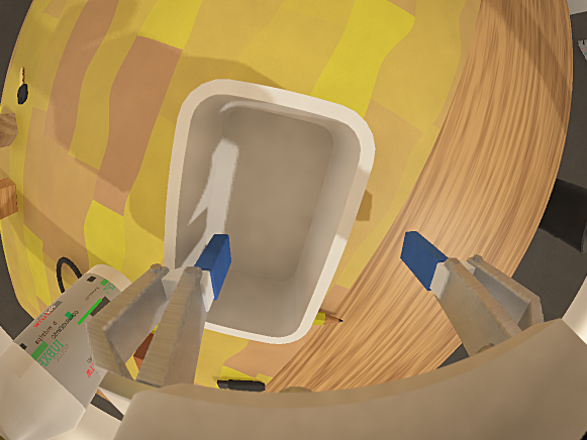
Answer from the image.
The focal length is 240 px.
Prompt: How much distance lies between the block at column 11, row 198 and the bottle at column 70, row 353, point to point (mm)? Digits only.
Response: 191

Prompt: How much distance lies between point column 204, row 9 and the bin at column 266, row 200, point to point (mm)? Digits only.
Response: 122

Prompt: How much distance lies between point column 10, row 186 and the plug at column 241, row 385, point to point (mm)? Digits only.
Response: 313

